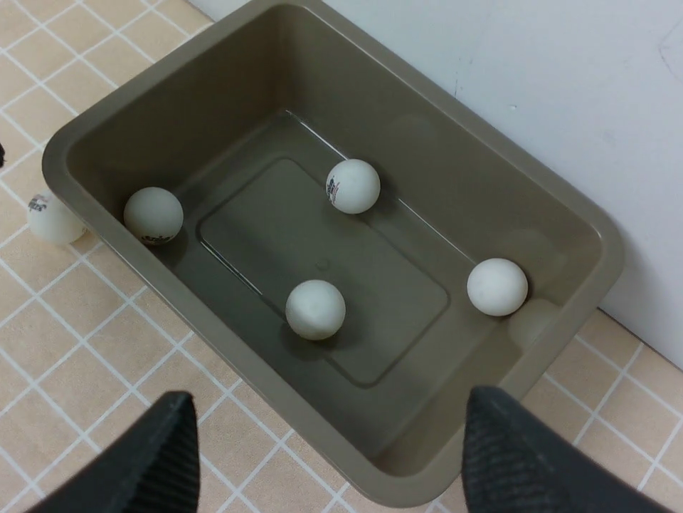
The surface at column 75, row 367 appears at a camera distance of 41.7 centimetres.
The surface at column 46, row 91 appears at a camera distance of 51.7 centimetres.
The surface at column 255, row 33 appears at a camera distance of 46.0 centimetres.
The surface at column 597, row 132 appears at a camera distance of 38.8 centimetres.
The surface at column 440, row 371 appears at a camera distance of 44.4 centimetres.
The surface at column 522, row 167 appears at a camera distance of 41.7 centimetres.
